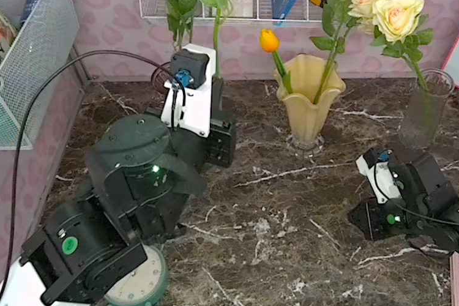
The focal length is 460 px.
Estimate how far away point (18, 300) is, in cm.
38.9
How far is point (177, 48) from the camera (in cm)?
93.6
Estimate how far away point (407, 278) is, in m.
0.886
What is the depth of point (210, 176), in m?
1.046
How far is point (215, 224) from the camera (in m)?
0.963
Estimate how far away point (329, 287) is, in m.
0.876
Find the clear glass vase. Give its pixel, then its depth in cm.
(433, 85), 100.2 cm
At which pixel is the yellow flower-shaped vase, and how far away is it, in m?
(305, 114), 0.940 m
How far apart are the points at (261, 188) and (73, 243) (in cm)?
64.1
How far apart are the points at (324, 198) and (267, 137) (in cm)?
21.2
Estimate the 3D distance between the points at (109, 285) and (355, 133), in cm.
79.1
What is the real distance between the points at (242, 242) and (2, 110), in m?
0.502
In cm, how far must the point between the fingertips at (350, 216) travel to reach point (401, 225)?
14.4
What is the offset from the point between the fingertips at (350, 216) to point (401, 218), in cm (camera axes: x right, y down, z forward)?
5.7, -2.8, -13.3
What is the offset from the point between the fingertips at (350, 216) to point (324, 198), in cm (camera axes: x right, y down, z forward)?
-3.2, -0.3, 16.4
